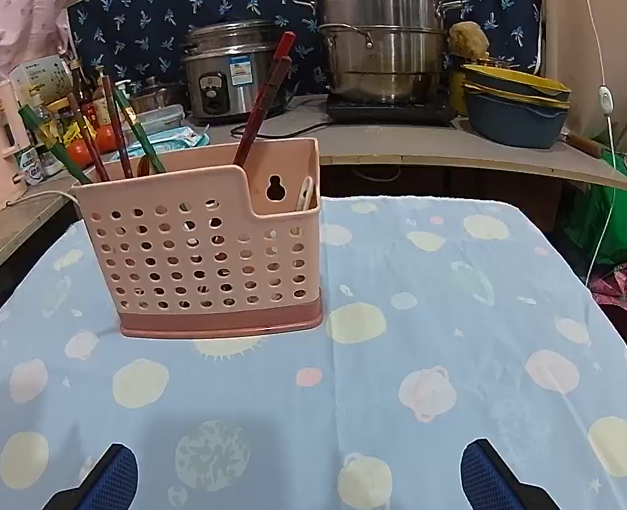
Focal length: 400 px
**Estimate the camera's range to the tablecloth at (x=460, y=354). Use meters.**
That's 0.293 m.

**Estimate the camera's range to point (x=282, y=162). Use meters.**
That's 0.321 m.

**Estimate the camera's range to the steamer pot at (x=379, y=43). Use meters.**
That's 0.740 m.

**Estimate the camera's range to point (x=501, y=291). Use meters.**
That's 0.362 m.

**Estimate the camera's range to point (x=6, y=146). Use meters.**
That's 0.603 m.

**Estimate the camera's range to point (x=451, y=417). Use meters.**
That's 0.243 m.

